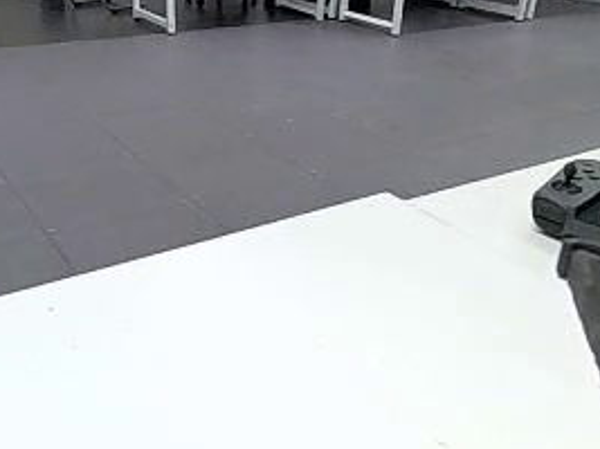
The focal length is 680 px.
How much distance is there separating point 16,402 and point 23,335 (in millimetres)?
55

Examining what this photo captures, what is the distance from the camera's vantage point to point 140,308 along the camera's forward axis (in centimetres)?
41.5

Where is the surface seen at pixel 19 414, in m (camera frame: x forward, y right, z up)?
(0.330, -0.140, -0.095)

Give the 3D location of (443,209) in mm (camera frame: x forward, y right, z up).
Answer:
(578, 118, 12)

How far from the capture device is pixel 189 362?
37.9cm

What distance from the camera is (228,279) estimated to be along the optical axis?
0.45m

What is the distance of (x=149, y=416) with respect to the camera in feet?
1.11

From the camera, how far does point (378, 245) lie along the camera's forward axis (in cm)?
51.2

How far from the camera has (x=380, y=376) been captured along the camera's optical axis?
0.39 metres

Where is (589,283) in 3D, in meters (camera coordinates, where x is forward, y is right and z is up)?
(0.093, 0.038, -0.008)

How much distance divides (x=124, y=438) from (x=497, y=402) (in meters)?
0.20

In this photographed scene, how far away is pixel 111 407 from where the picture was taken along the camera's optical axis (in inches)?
13.43

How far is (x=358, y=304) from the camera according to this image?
0.44 metres

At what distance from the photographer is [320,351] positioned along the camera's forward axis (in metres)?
0.40

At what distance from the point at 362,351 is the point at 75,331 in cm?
16.9
